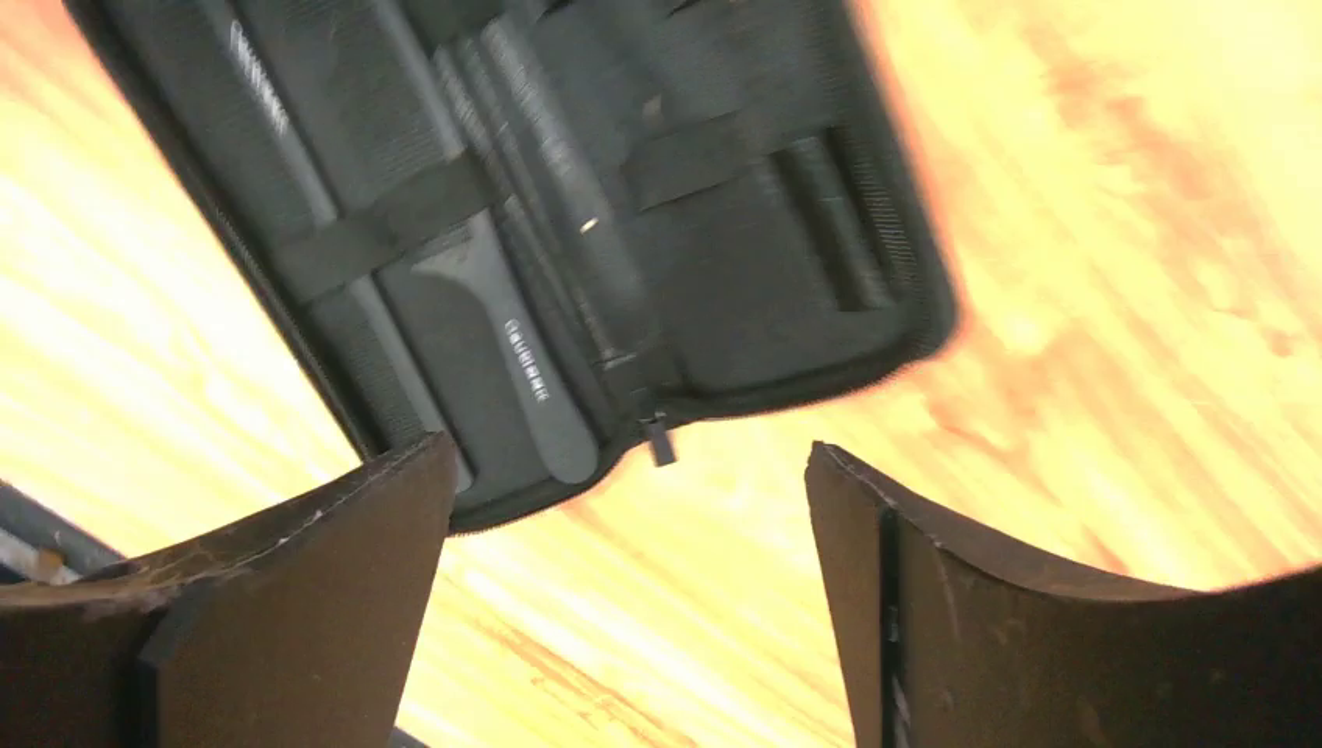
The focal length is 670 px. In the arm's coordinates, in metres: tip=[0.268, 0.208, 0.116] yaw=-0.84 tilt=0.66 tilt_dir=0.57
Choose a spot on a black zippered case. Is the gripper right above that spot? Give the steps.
Black zippered case: pixel (562, 206)
Where the gripper would land: (608, 362)
Error right in the picture: about -0.014 m
Error up in the picture: about 0.053 m
Picture right, in the arm's axes = (cos(yaw), sin(yaw)) = (cos(-0.84), sin(-0.84)) = (0.667, -0.745)
Picture up, in the arm's axes = (-sin(yaw), cos(yaw)) = (0.745, 0.667)
Move = error right * picture right + error up * picture up = -0.014 * (0.667, -0.745) + 0.053 * (0.745, 0.667) = (0.030, 0.046) m
Goal = tip + move = (0.268, 0.208) + (0.030, 0.046) = (0.298, 0.254) m
Length of the move = sqrt(0.030^2 + 0.046^2) = 0.055 m
Lined up (within 0.02 m)? 0.055 >= 0.02, so no
